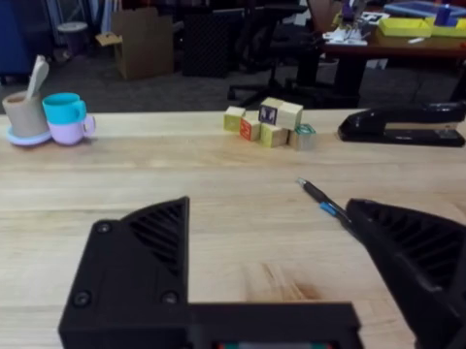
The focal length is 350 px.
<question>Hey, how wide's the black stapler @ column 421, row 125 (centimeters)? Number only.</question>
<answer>5.9</answer>
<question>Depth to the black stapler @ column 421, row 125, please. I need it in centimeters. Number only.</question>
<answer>54.8</answer>
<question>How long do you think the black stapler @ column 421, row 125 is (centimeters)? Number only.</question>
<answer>16.4</answer>
